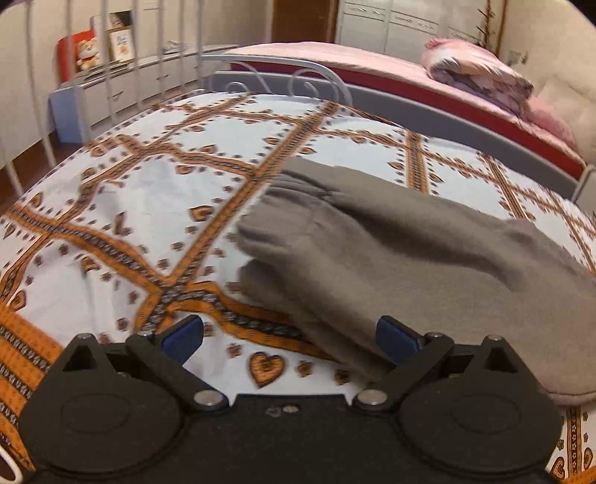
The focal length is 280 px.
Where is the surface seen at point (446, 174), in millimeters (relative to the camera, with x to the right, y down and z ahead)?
(251, -126, 390)

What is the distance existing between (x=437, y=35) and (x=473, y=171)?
11.689 feet

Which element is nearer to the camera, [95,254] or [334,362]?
[334,362]

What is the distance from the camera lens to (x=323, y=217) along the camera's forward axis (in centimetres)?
20.8

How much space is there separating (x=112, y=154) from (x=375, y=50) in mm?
3741

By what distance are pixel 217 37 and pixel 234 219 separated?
3300 mm

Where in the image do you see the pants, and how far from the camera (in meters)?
(391, 253), 0.211 meters

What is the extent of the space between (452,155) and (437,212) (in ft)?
1.070

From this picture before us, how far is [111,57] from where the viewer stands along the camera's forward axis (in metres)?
1.312

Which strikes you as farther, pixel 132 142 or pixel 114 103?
pixel 114 103

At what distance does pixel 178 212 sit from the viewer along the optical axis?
0.895ft

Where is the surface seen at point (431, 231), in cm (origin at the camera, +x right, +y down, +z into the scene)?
(11.8, -1.7, 21.3)

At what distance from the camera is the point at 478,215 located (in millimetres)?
272

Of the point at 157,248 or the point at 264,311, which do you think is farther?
the point at 157,248

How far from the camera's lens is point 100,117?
4.007ft

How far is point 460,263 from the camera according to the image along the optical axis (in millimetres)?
213

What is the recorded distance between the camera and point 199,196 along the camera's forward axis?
293 mm

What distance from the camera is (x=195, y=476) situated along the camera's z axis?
35mm
